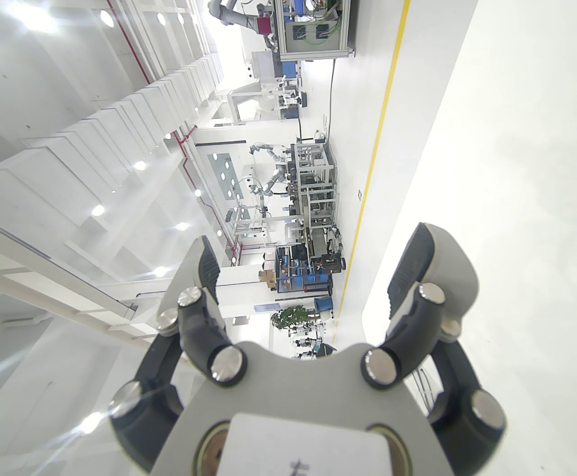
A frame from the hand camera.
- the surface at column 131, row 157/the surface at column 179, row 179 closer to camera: the surface at column 131, row 157
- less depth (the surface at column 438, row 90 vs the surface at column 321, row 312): the surface at column 438, row 90
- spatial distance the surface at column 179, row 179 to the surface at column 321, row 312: 5.2 m
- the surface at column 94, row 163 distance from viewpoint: 2.5 m
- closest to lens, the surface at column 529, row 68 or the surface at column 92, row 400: the surface at column 529, row 68
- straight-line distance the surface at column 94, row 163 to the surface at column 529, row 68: 3.7 m
